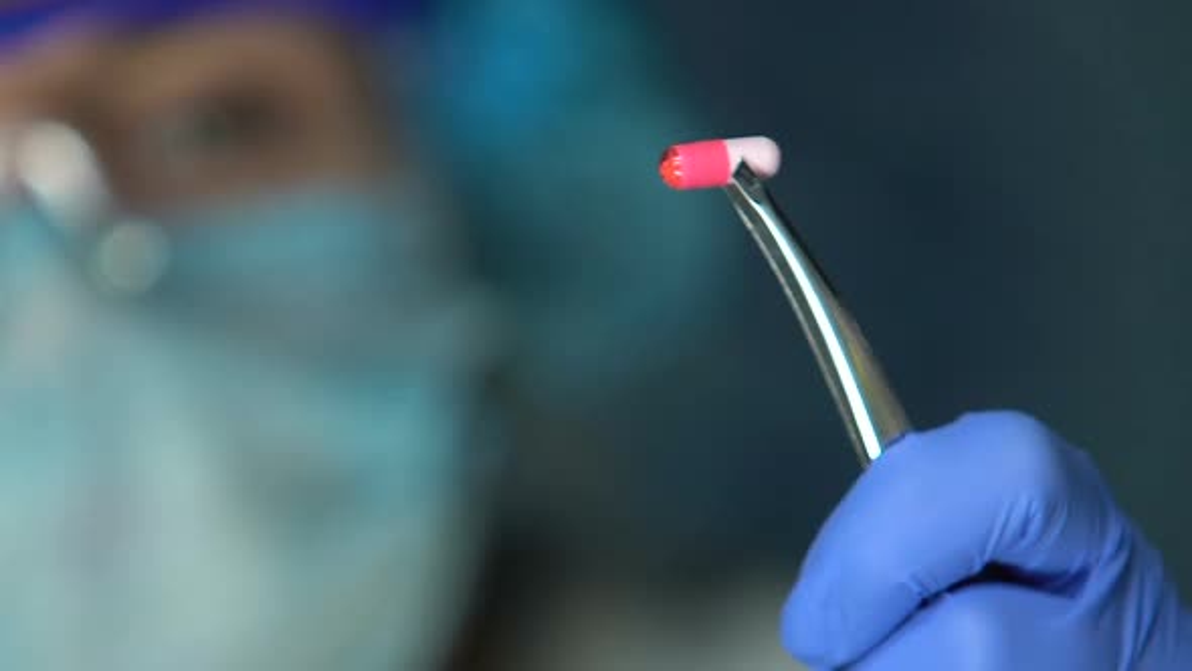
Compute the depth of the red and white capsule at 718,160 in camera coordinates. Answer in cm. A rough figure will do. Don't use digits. Thirty-one centimetres
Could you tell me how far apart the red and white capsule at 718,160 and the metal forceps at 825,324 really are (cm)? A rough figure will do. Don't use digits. Three centimetres
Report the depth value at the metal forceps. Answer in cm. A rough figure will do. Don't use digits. Thirty-one centimetres
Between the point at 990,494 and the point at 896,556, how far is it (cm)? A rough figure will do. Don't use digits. Two centimetres
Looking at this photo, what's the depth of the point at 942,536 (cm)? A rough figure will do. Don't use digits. Thirty-one centimetres
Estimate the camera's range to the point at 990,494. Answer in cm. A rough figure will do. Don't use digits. Thirty-two centimetres
